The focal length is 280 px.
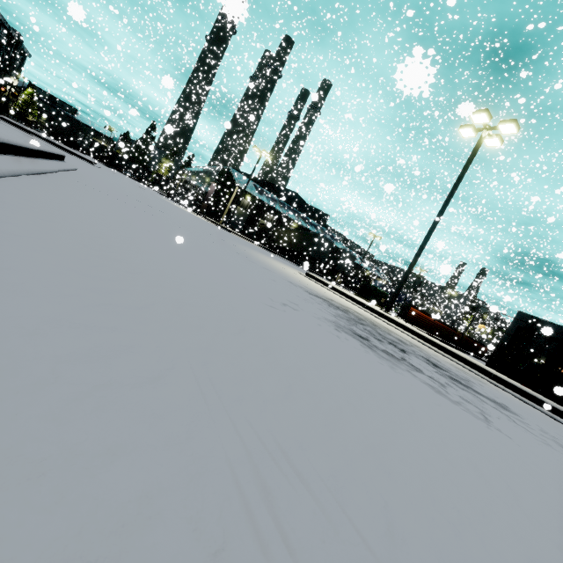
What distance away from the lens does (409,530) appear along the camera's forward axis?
897mm

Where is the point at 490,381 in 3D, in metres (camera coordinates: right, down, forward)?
(5.77, 2.76, 7.77)

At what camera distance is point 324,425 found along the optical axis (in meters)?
1.27

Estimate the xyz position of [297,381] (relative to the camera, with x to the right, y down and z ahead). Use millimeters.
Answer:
(93, 568, 1601)

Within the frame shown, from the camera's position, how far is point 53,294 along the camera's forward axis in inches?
48.6

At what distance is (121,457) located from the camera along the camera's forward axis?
68cm

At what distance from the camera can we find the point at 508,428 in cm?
313

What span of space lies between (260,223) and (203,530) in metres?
46.3

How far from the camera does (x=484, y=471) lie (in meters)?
1.65

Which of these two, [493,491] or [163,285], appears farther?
[163,285]

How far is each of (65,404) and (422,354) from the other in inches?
264

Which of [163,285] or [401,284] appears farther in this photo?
[401,284]

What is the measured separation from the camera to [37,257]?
151cm

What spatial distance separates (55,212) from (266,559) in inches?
122

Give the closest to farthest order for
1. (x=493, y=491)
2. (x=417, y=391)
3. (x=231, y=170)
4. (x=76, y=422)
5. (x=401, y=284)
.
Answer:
(x=76, y=422), (x=493, y=491), (x=417, y=391), (x=401, y=284), (x=231, y=170)

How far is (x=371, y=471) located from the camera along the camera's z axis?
1107 mm

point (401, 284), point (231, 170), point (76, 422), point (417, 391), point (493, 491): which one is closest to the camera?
point (76, 422)

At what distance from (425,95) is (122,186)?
41.0ft

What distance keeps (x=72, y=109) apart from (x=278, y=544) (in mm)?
110507

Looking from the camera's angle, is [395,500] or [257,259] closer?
[395,500]

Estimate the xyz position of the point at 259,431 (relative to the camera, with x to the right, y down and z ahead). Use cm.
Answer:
(-8, 54, 102)

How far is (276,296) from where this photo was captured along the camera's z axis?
13.6 feet

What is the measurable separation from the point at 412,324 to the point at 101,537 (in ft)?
57.7
